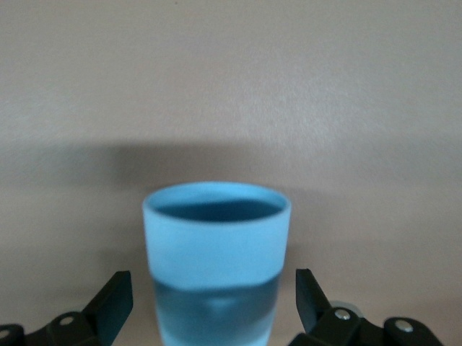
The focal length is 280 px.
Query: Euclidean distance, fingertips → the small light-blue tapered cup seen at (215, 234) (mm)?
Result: 52
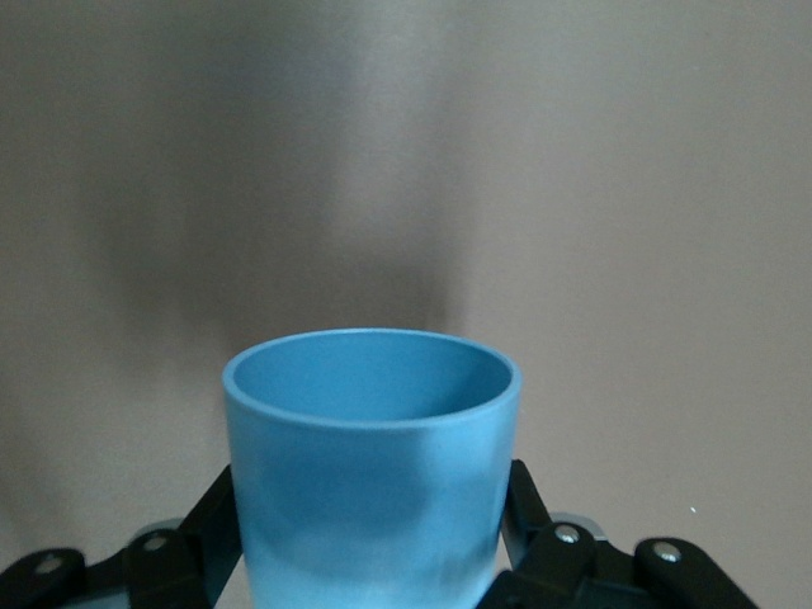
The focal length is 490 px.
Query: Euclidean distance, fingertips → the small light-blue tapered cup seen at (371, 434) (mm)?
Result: 61
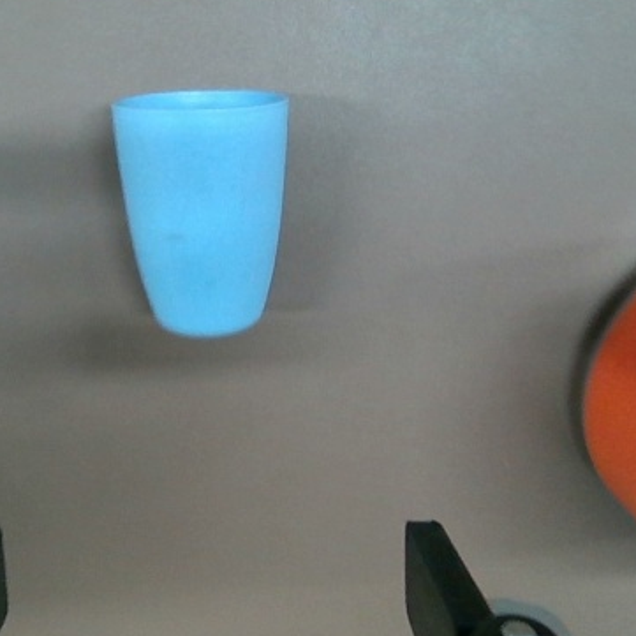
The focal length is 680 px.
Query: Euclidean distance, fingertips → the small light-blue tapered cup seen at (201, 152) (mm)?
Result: 152
